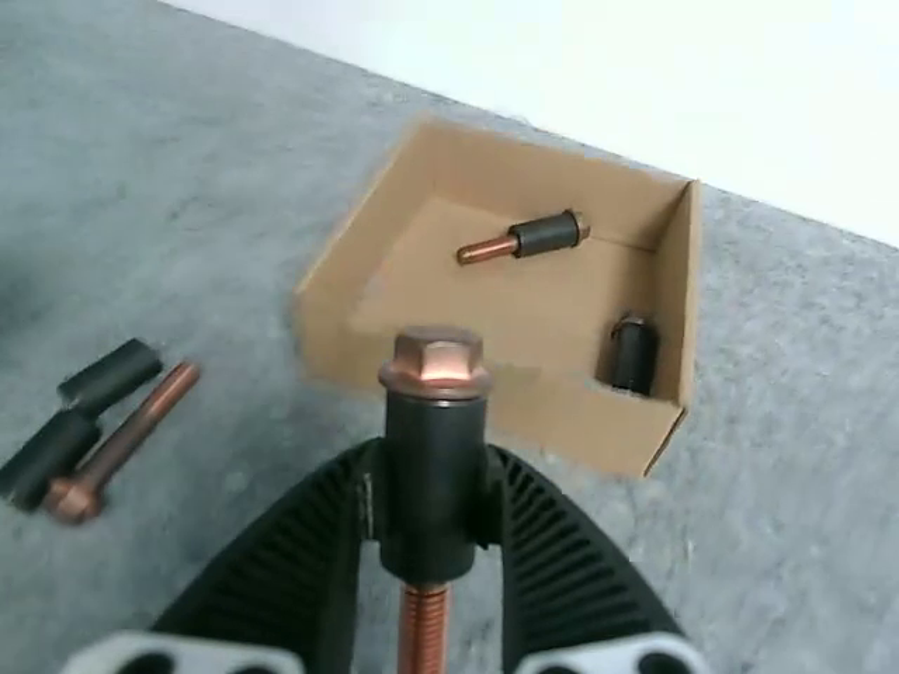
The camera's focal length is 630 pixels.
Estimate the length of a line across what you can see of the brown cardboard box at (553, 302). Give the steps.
Physical size ≈ 14.9 cm
Edge pixels: (328, 247), (692, 337)
Size in the image = √((692 - 328)² + (337 - 247)²) = 375 px
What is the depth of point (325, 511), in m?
0.102
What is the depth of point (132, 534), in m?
0.223
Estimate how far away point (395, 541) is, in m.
0.119
